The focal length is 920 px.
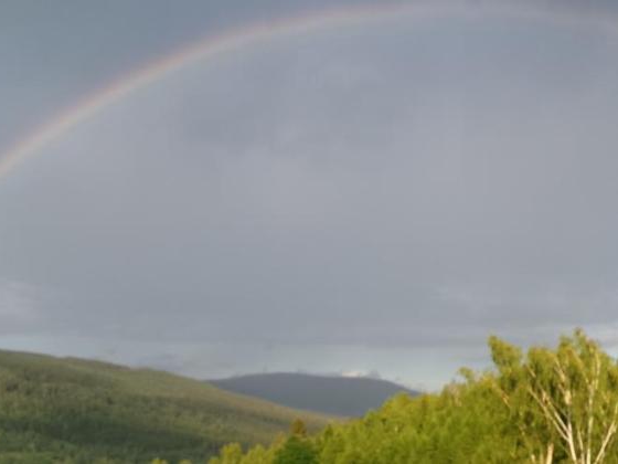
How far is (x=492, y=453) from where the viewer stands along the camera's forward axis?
191 ft

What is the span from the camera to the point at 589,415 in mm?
60409

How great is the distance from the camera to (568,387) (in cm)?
6129

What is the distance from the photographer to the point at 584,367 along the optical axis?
200ft

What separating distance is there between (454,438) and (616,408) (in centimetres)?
1168

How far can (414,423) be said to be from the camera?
7865 centimetres

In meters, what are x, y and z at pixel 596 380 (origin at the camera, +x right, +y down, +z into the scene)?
(19.16, 9.99, 59.83)

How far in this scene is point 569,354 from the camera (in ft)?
201

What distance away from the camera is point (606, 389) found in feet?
200

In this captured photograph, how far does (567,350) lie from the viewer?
61.4 metres

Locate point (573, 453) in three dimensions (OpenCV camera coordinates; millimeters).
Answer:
(17431, 14719, 59426)

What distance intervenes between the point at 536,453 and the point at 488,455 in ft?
18.8

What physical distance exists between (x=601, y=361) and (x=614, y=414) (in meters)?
4.08

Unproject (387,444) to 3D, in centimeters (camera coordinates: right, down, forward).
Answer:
(628, 1688, 7319)

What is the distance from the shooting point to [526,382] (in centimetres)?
6221

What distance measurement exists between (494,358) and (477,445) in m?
6.54
